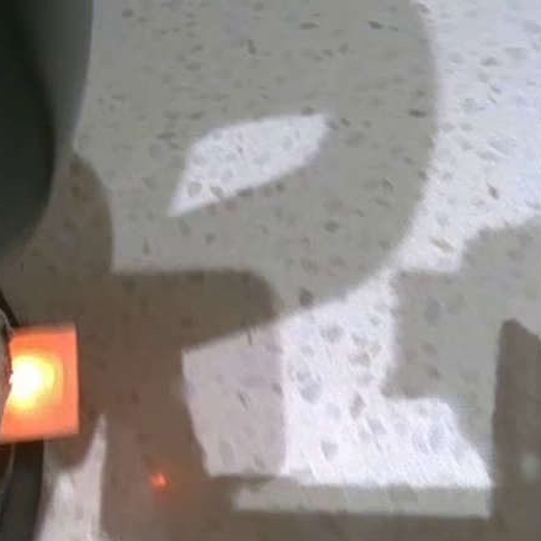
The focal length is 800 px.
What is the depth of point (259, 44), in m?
0.194
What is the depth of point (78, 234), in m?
0.185
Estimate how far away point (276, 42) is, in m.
0.194
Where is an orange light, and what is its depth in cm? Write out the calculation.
Location: (42, 381)
Edge pixels: (39, 327), (39, 440)
Size in the image = 440 - 327 = 113 px
True size ~ 1.9 cm
Distance from the camera = focal length * true size / size in the image = 800 * 1.9 / 113 = 13.5 cm
